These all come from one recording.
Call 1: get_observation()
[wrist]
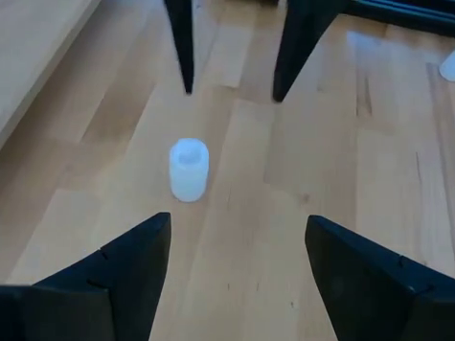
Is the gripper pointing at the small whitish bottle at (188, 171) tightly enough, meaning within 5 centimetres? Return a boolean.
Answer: True
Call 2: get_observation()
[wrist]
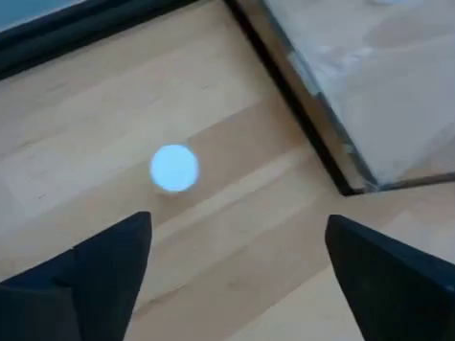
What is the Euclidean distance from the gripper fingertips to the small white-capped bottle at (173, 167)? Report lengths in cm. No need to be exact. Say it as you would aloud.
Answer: Seven centimetres.
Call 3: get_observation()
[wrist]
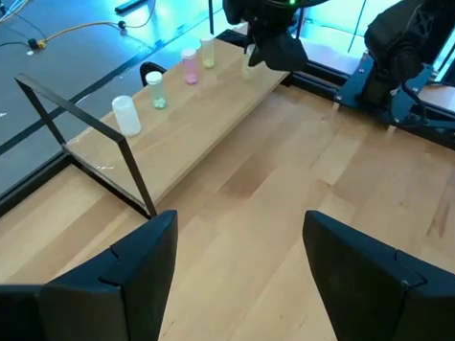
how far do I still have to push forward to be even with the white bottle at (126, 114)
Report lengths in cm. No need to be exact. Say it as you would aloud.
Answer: Thirty-eight centimetres.
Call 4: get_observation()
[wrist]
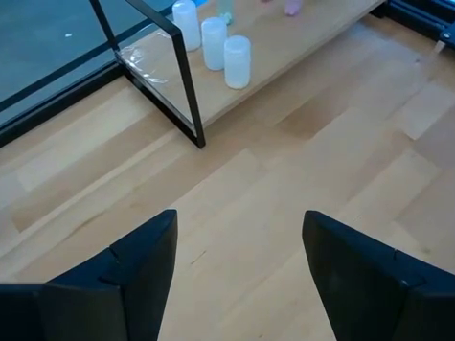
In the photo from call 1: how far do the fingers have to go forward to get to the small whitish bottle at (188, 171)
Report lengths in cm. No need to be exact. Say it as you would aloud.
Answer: Thirteen centimetres.
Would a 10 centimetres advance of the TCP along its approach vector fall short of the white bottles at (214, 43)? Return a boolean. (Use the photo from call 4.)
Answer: True
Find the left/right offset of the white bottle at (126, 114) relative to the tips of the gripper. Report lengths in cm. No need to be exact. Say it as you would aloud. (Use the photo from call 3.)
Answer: Left fourteen centimetres.
